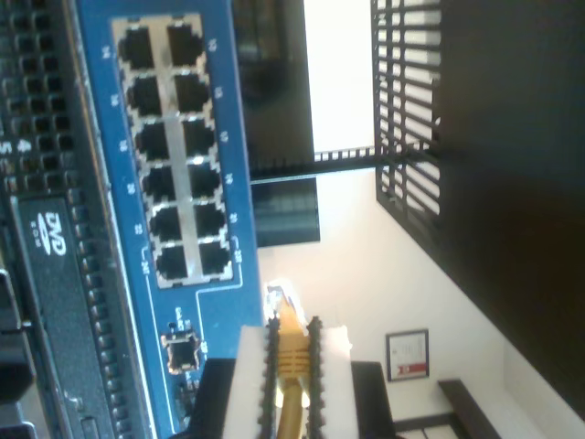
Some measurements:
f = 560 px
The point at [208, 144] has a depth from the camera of 177 millimetres.
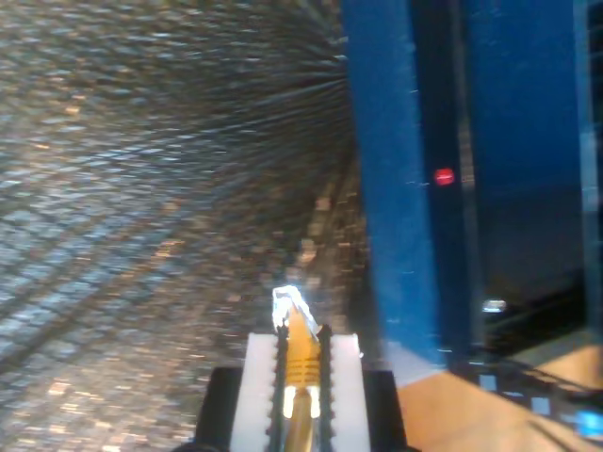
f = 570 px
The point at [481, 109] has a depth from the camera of 433 millimetres.
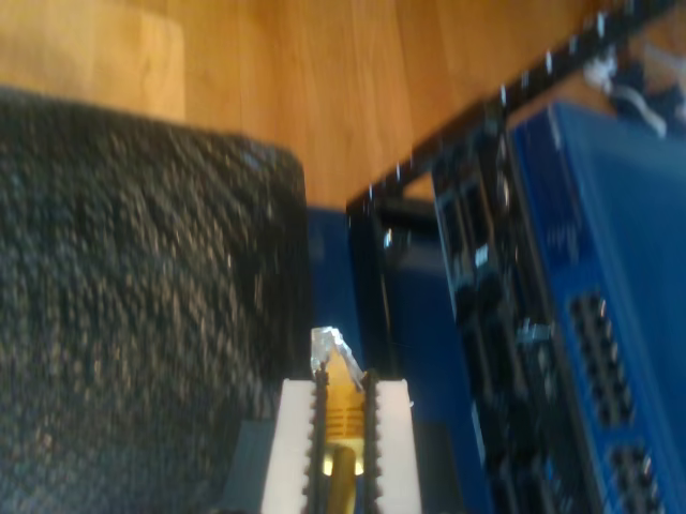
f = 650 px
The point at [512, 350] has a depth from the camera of 453 millimetres.
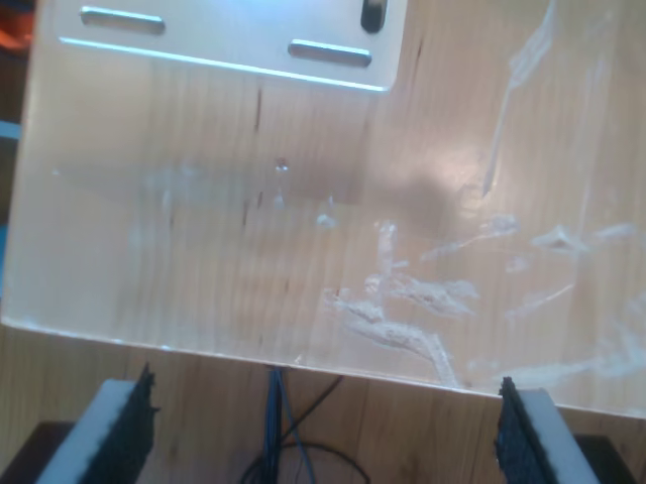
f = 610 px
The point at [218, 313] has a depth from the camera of 236 millimetres.
